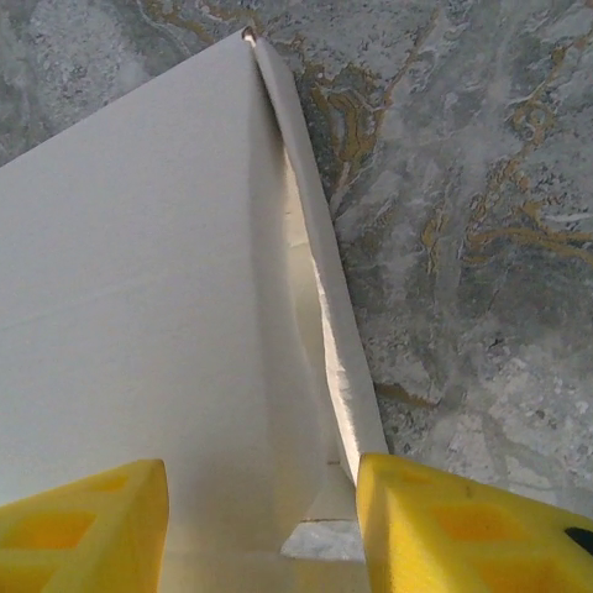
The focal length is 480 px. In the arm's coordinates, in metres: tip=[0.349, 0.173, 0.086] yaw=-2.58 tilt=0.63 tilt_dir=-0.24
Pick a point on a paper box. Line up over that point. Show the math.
Paper box: at (83, 310)
Going straight down, the gripper lands at: (345, 415)
Offset right in the image ≈ -0.073 m
Offset up in the image ≈ 0.032 m
Image right, in the arm's axes = (cos(yaw), sin(yaw)) = (cos(-2.58), sin(-2.58)) = (-0.846, -0.533)
Image up, in the arm's axes = (-sin(yaw), cos(yaw)) = (0.533, -0.846)
Move = offset right · image right + offset up · image up = -0.073 · (-0.846, -0.533) + 0.032 · (0.533, -0.846) = (0.079, 0.012) m
Goal = tip + move = (0.349, 0.173) + (0.079, 0.012) = (0.428, 0.185) m
Distance to move = √(0.079² + 0.012²) = 0.080 m
Already lined up (within 0.02 m)? 0.080 ≥ 0.02, so no
